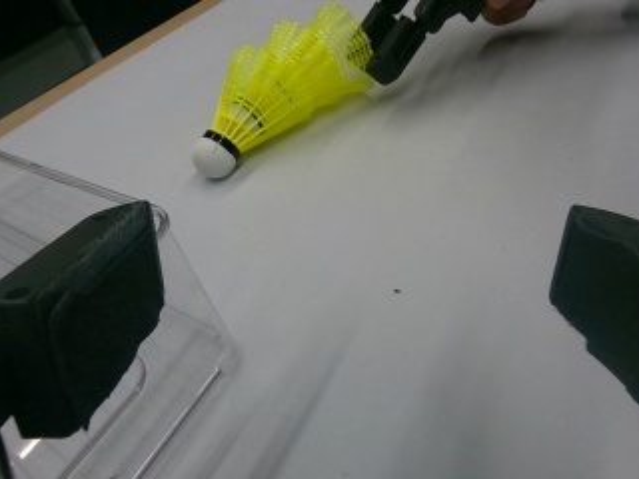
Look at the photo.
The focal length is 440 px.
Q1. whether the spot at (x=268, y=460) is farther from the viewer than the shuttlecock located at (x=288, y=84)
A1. nope

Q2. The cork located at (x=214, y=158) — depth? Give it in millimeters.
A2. 267

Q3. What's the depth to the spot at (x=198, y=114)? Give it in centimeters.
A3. 35.1

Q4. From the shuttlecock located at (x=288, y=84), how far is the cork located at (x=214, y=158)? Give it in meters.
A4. 0.066

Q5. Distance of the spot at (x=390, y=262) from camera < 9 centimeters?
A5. nope

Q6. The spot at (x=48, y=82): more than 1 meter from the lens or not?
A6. yep

